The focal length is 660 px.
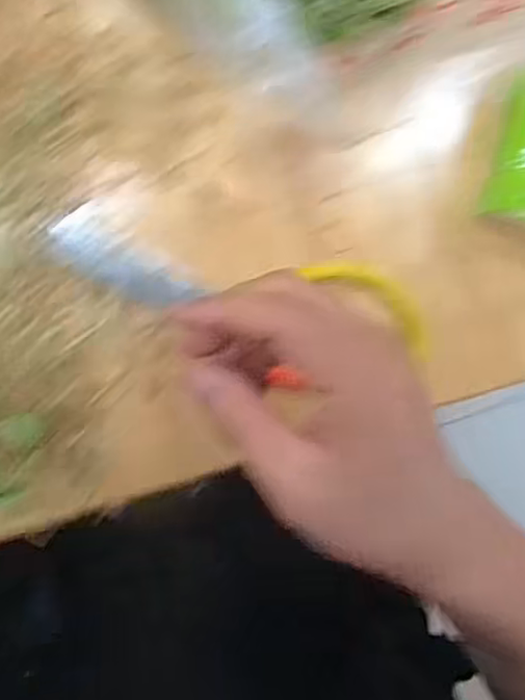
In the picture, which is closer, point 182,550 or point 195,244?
point 195,244

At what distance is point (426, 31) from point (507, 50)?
0.045 metres

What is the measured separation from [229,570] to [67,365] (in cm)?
21.1

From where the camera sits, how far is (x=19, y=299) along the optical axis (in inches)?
13.96

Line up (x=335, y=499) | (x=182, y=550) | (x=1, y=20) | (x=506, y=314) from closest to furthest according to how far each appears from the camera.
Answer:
(x=335, y=499)
(x=1, y=20)
(x=506, y=314)
(x=182, y=550)

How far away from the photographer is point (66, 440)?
0.368m

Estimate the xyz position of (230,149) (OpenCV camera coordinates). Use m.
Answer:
(-0.019, -0.118, 0.376)

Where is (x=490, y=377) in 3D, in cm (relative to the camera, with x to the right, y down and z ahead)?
(13.9, 1.4, 43.4)

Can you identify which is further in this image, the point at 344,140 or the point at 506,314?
the point at 506,314

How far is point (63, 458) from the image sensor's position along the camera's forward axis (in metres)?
0.369

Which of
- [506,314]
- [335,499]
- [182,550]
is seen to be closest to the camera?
[335,499]

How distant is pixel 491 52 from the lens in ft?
1.180

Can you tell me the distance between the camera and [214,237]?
1.253 ft

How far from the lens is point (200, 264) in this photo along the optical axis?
0.380 metres

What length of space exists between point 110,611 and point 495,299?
0.322 metres

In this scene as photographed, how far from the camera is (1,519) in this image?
354 mm

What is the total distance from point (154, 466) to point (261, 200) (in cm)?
16.5

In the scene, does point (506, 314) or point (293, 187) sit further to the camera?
point (506, 314)

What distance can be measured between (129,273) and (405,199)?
0.553 ft

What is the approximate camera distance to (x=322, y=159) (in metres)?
0.386

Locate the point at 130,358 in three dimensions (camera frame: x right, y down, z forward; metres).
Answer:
(-0.075, 0.004, 0.376)

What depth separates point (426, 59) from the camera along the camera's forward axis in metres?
0.367

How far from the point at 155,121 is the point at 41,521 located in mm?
230
